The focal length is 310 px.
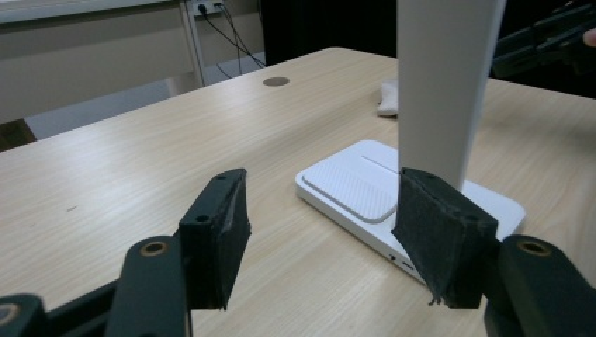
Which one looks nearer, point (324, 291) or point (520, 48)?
point (324, 291)

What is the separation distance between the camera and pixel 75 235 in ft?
0.885

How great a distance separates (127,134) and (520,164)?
1.601ft

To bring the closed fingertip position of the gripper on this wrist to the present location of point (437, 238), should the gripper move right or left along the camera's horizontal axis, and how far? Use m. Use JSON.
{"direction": "right", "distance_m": 0.026}

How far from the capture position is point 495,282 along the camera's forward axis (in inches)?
2.60

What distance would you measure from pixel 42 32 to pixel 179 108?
1203mm

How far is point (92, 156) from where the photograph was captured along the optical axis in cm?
37.9

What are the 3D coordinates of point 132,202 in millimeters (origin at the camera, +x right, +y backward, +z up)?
(-163, -301, -34)

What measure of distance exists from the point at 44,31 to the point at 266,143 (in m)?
1.395

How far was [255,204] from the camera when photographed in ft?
0.952

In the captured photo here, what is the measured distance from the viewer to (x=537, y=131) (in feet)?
1.215

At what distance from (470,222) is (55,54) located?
168.1 cm

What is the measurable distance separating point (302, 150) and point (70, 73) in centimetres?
146.4

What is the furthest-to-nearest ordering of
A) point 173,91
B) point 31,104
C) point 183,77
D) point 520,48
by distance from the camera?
point 173,91 → point 183,77 → point 31,104 → point 520,48

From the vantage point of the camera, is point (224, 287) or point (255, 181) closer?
point (224, 287)

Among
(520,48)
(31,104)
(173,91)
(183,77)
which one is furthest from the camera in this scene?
(173,91)

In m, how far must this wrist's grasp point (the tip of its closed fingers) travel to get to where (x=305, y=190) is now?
0.163

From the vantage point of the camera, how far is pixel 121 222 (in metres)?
0.280

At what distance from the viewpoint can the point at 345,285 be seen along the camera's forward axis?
215 millimetres

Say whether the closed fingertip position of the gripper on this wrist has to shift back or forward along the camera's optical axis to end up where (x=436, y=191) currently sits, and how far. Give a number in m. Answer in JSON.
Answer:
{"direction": "back", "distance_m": 0.029}

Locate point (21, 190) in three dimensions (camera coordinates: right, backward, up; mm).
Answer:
(-299, -329, -24)

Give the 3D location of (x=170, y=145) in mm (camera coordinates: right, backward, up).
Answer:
(-161, -390, 30)

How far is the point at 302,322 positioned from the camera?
0.641ft

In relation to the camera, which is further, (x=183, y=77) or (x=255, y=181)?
(x=183, y=77)

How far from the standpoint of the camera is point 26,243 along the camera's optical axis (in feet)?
0.868

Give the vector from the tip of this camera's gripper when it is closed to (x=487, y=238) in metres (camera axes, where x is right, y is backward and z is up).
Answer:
(0.032, 0.045, -0.009)

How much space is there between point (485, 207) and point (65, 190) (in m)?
0.412
